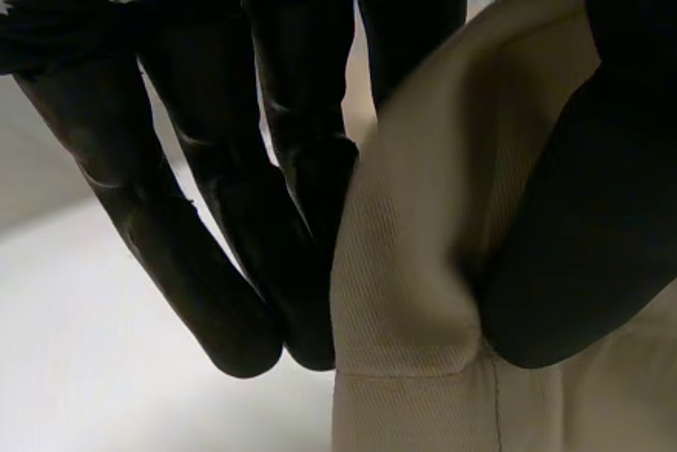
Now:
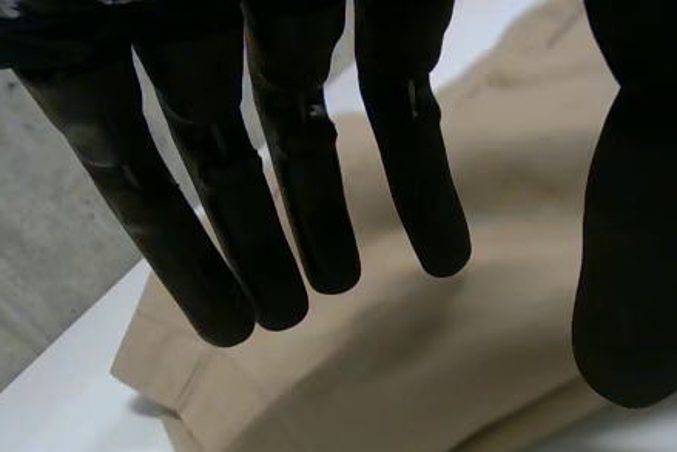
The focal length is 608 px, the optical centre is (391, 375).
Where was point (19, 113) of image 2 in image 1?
out of view
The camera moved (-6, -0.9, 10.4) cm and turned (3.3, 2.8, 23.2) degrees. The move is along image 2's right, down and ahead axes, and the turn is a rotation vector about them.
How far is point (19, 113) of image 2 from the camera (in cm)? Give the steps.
In image 1: out of view, so can't triangulate
Depth ≈ 49.8 cm
